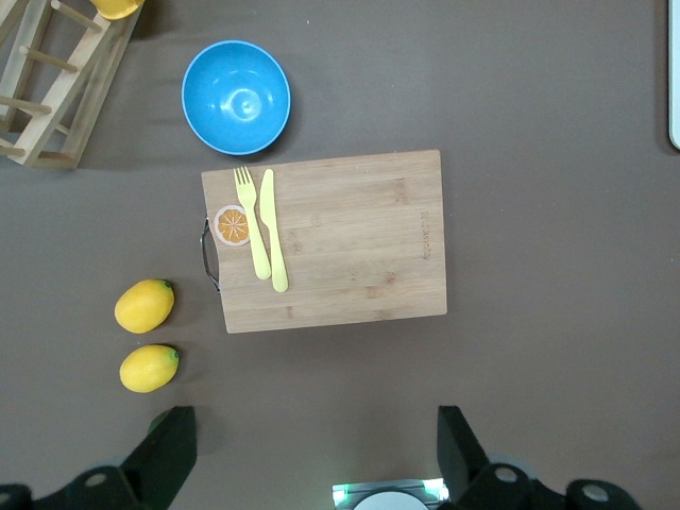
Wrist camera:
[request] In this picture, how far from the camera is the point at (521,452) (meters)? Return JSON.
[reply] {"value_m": 0.671}
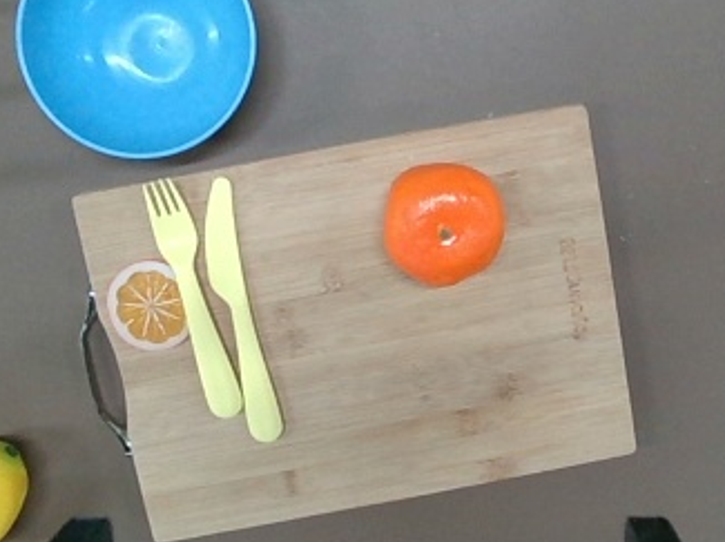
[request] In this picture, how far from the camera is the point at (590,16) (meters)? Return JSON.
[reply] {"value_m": 0.538}
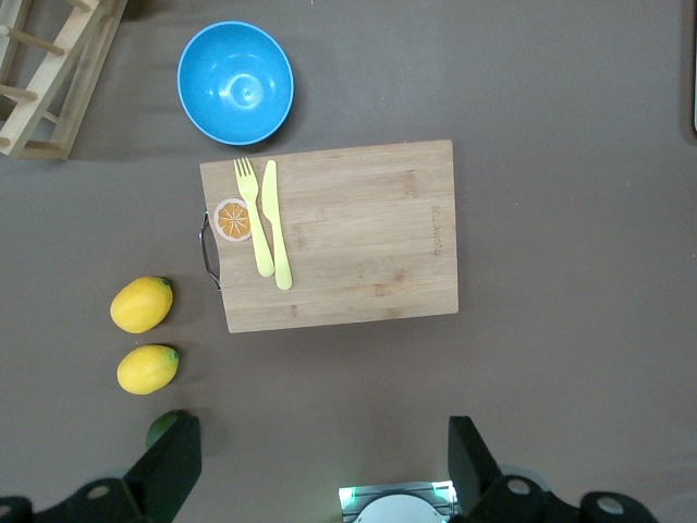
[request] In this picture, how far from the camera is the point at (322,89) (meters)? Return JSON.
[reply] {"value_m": 0.541}
